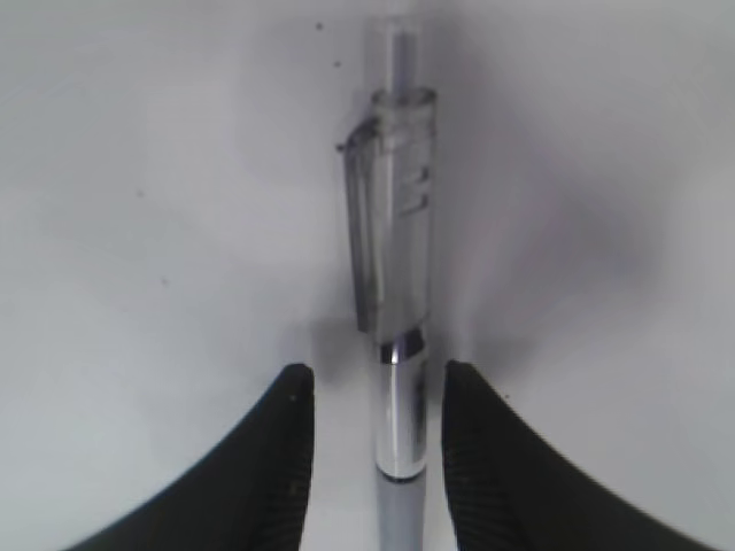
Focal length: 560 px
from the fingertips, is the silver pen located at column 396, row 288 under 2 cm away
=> no
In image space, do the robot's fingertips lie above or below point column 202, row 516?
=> above
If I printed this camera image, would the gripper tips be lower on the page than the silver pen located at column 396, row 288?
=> yes
